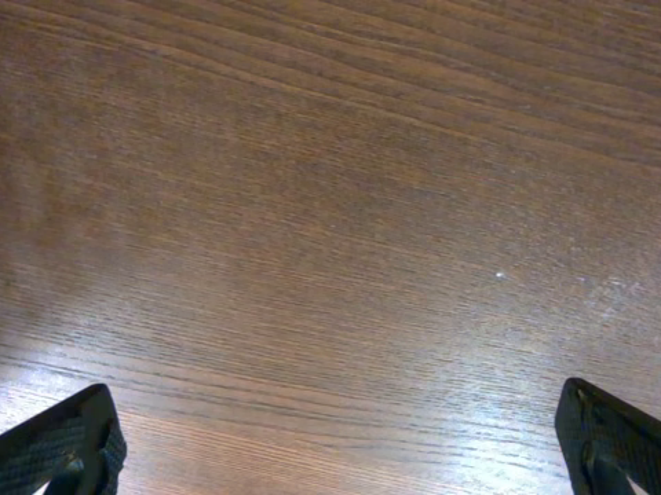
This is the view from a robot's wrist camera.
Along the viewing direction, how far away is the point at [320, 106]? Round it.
about 18 centimetres
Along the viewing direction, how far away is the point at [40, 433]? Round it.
about 7 centimetres
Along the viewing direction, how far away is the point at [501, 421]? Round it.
about 22 centimetres
